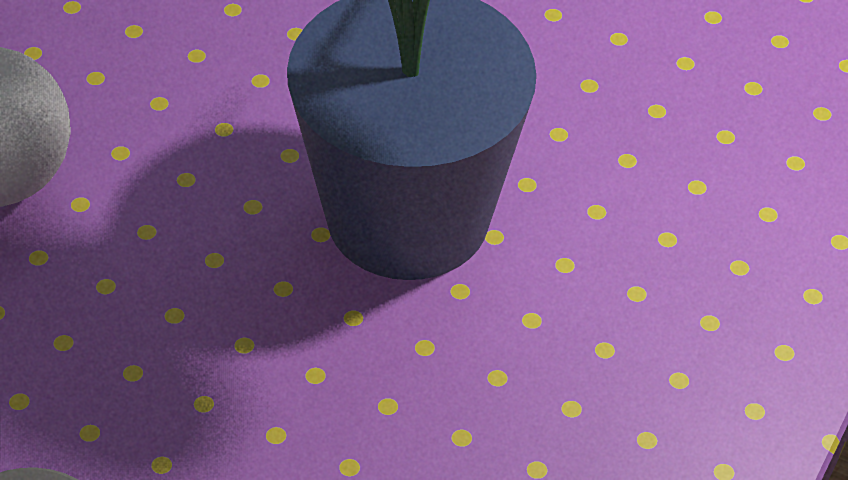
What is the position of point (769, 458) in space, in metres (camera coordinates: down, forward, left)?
(0.085, 0.922, -0.135)

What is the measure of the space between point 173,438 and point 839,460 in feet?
3.275

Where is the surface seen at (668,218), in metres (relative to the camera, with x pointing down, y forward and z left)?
(-0.009, 0.998, -0.103)

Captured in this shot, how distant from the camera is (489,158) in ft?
2.990

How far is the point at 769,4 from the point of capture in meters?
1.079

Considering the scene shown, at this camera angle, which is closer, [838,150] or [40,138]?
[40,138]

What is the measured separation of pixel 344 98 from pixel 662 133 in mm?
174

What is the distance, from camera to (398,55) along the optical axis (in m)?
0.933

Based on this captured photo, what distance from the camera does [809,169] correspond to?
1.017m

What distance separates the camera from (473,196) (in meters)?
0.931

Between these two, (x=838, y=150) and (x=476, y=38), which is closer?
(x=476, y=38)

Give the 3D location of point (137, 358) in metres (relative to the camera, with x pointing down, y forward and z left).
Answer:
(0.047, 0.946, 0.115)

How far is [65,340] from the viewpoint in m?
0.951

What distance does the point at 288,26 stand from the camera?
1.064m

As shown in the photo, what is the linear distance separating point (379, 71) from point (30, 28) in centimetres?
20.9

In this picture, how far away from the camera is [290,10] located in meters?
1.070

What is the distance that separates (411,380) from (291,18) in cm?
20.7

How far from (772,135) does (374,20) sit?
19.5 centimetres

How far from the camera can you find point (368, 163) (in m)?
0.900

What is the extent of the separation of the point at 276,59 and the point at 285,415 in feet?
0.632
